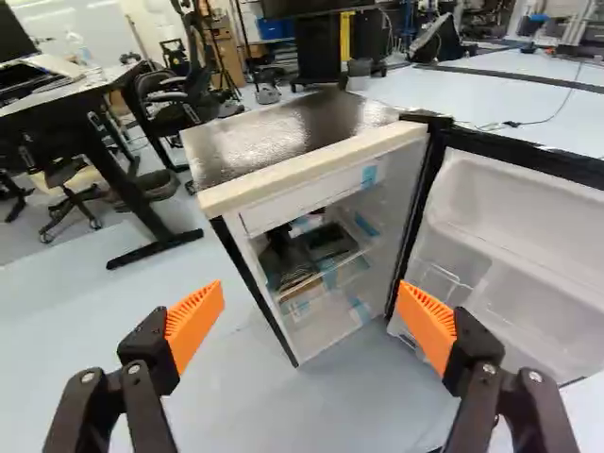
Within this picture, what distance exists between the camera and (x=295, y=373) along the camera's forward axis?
84.9 centimetres

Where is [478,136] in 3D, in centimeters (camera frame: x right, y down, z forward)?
(28.2, -16.9, 37.7)

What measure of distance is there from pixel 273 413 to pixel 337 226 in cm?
69.6

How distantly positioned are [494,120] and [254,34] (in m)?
3.783

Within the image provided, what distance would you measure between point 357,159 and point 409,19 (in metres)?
6.249

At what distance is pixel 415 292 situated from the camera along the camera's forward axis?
0.160 m

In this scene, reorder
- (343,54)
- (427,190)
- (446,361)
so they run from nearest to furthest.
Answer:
(446,361) → (427,190) → (343,54)

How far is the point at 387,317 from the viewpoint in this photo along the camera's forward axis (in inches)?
36.48

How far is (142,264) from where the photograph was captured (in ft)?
4.368

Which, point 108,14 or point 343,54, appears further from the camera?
point 343,54

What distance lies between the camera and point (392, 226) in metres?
0.658

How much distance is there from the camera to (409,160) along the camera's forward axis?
0.498 meters

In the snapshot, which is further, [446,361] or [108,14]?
[108,14]

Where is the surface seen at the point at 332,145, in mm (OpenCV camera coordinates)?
(38, -160, 401)

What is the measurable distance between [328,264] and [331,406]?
496 mm

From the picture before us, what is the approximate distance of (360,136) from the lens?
0.416 meters

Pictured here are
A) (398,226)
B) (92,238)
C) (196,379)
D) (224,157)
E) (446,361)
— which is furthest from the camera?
(92,238)

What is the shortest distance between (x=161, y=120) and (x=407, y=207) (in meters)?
1.634

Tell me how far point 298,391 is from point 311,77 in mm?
4243

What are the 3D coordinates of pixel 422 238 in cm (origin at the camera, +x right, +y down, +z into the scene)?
(25.7, 0.6, 52.1)

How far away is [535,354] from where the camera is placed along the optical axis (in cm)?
46.0

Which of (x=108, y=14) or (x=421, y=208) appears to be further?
(x=108, y=14)

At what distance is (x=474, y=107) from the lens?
8.270 ft
